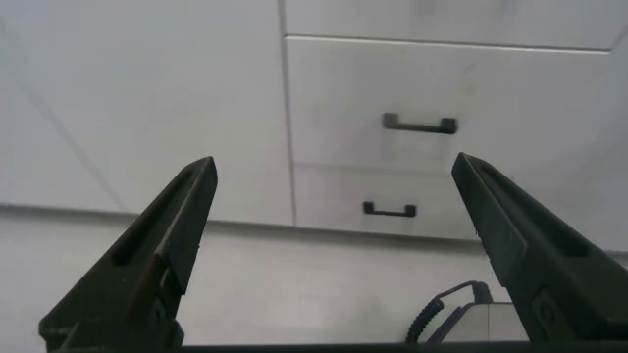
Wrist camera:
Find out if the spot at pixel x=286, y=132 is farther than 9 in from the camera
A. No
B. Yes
B

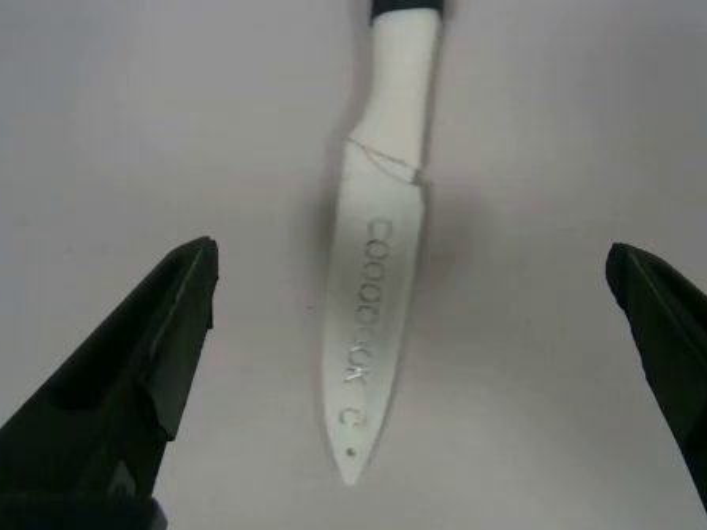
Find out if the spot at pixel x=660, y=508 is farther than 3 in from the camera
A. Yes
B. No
A

